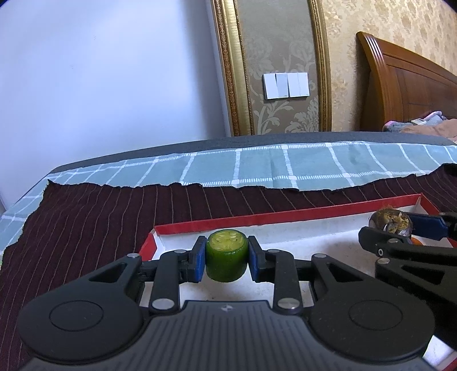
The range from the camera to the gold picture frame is 52.9 centimetres.
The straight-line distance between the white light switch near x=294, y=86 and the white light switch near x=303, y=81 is 4.5 centimetres.
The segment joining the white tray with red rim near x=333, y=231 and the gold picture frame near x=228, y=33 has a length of 62.7 centimetres.
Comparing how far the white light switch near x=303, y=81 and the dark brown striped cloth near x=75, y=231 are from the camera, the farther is the white light switch.
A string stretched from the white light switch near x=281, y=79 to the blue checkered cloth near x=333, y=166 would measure 45.5 centimetres.
